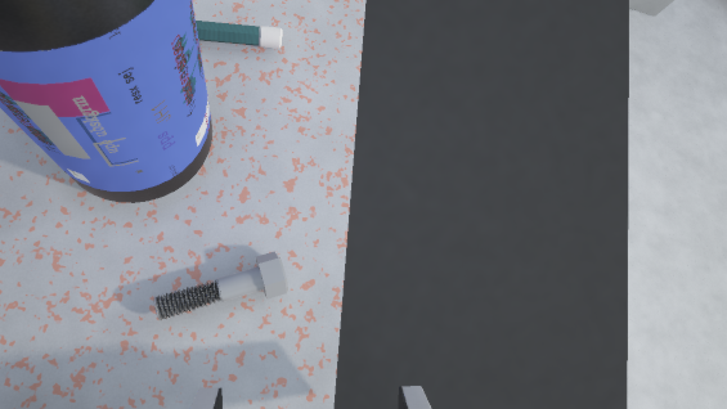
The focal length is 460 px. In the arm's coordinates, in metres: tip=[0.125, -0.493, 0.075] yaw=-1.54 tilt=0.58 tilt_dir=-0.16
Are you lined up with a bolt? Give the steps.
Bolt: pixel (227, 287)
Going straight down, the gripper lands at: (303, 402)
Offset right in the image ≈ -0.031 m
Offset up in the image ≈ 0.042 m
Image right, in the arm's axes = (cos(yaw), sin(yaw)) = (cos(-1.54), sin(-1.54)) = (0.031, -1.000)
Image up, in the arm's axes = (-sin(yaw), cos(yaw)) = (1.000, 0.031)
Move = offset right × image right + offset up × image up = -0.031 × (0.031, -1.000) + 0.042 × (1.000, 0.031) = (0.041, 0.032) m
New position = tip + move = (0.125, -0.493) + (0.041, 0.032) = (0.166, -0.461) m
Length of the move = √(0.041² + 0.032²) = 0.052 m
Lined up (within 0.02 m)? 0.052 ≥ 0.02, so no
